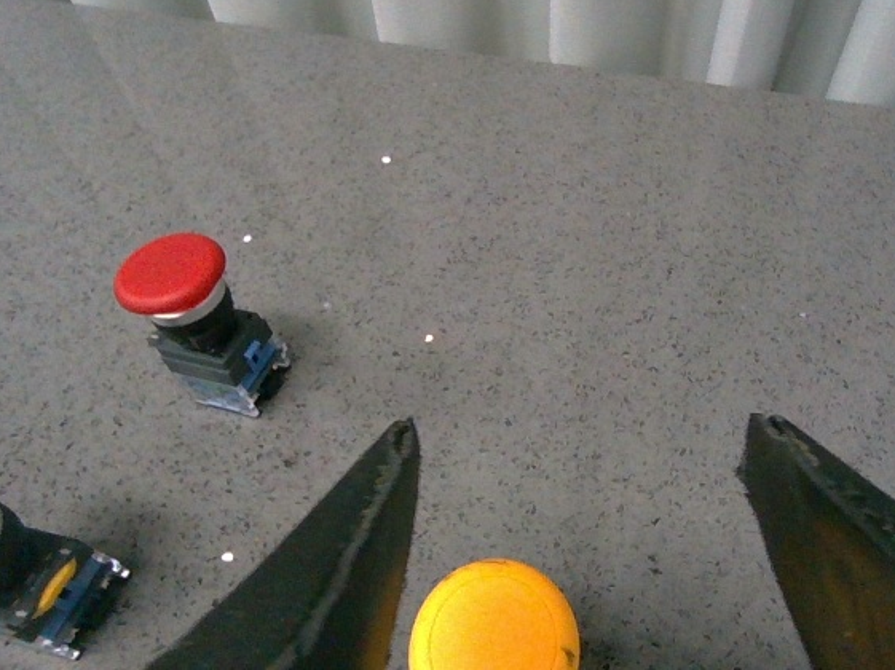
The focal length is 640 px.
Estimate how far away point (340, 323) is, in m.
0.31
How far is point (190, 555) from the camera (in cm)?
23.4
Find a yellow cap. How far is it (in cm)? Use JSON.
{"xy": [496, 614], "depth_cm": 14.5}
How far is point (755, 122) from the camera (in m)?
0.41
